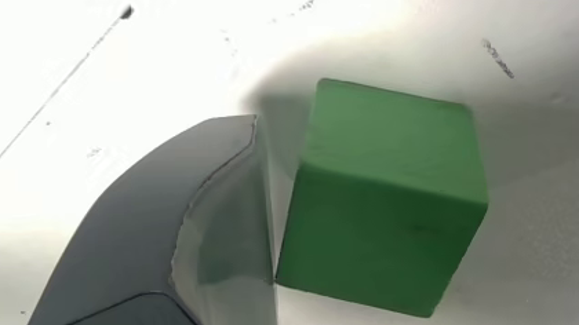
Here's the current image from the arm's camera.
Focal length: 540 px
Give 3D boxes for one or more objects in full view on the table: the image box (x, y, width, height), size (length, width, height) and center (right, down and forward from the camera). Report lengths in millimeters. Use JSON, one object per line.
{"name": "green cube", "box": [277, 80, 211, 237], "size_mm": [38, 32, 45], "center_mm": [21, 5, 133]}

